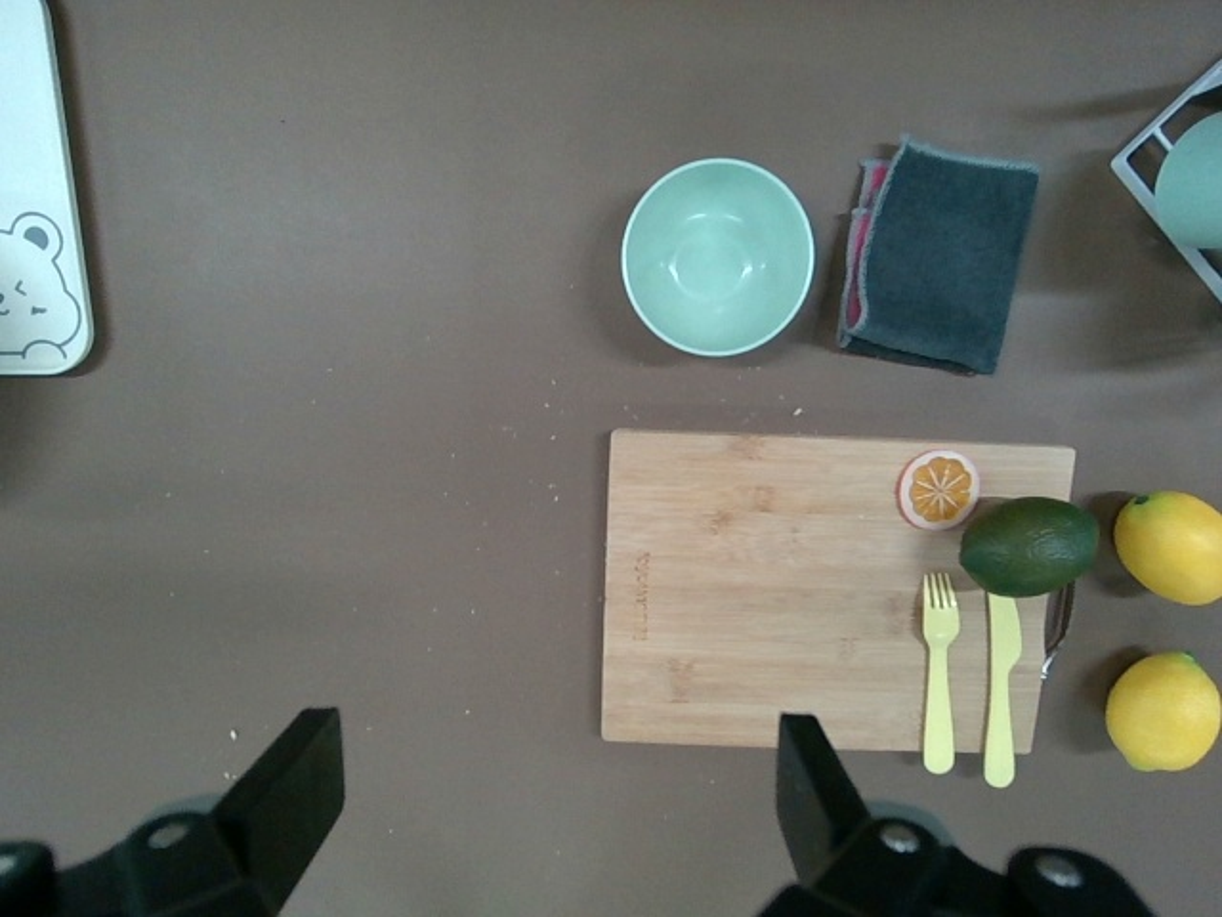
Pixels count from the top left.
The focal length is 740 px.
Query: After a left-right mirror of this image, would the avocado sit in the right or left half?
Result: left
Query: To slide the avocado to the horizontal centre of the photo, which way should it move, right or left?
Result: left
